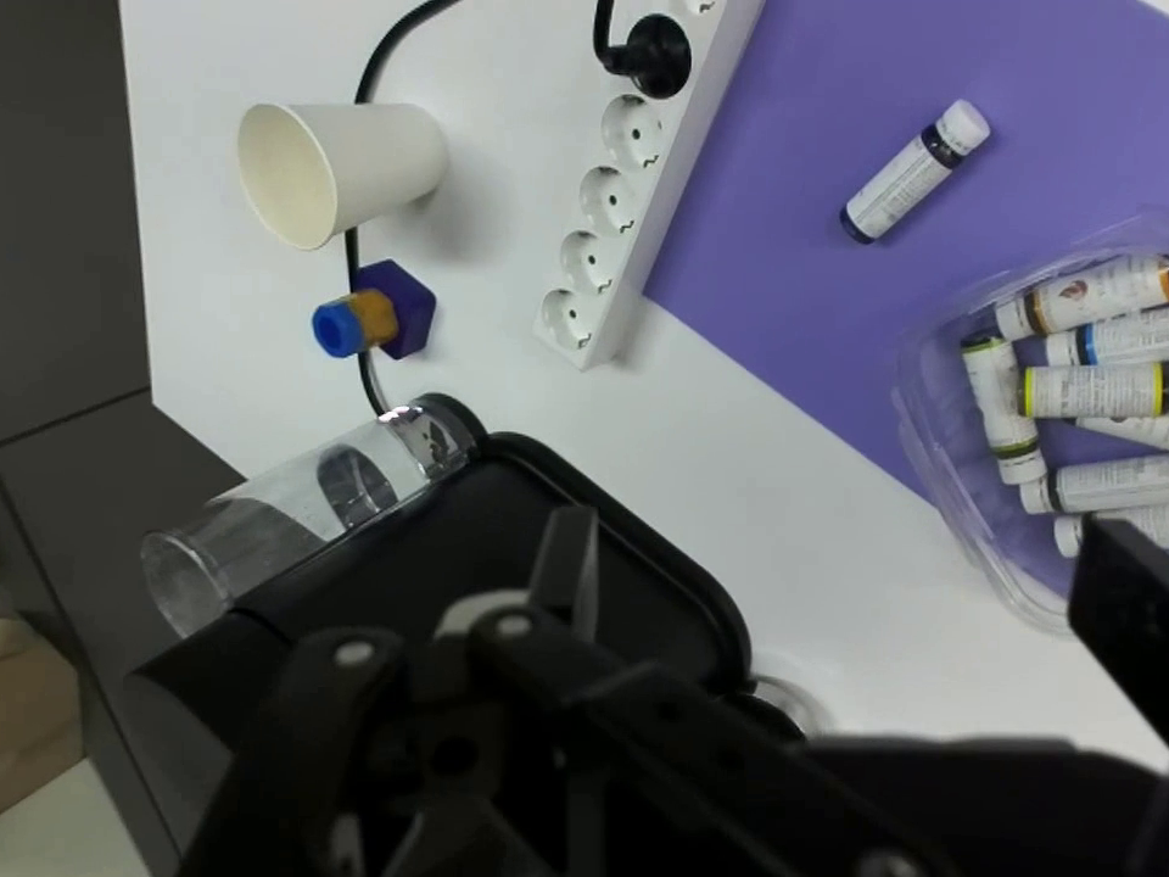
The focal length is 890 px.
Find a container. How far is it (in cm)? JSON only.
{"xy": [313, 501], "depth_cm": 62.6}
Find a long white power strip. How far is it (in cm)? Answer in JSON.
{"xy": [547, 217], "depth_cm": 58.8}
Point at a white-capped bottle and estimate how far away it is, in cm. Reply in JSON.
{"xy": [1125, 284], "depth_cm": 40.1}
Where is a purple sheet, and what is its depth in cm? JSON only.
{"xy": [1141, 119], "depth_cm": 39.0}
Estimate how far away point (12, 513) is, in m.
1.351
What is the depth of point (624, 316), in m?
0.569
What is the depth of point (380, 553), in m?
0.588
